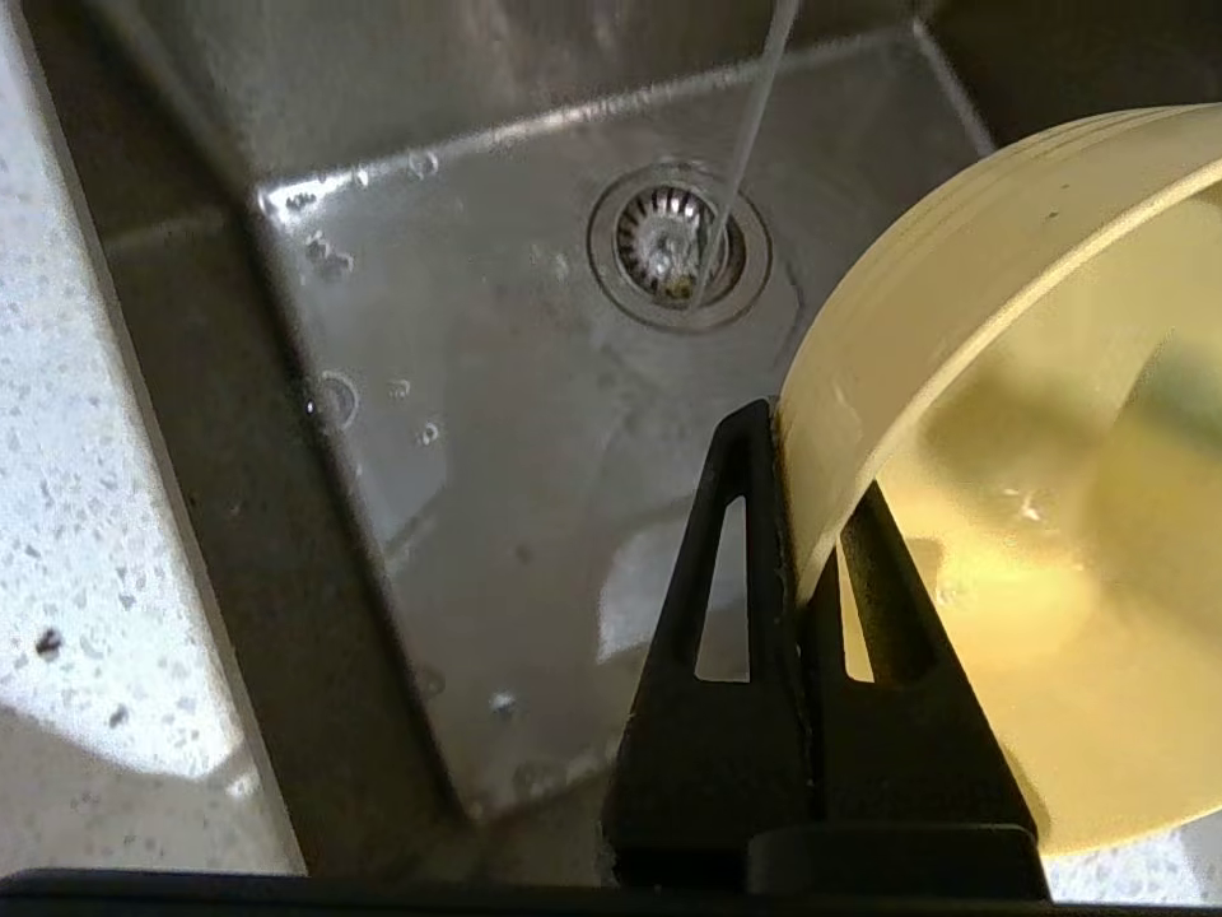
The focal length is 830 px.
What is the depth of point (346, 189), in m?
0.514
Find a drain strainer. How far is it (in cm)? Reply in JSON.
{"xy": [656, 237], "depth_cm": 53.9}
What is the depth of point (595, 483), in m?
0.492
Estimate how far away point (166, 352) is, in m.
0.293
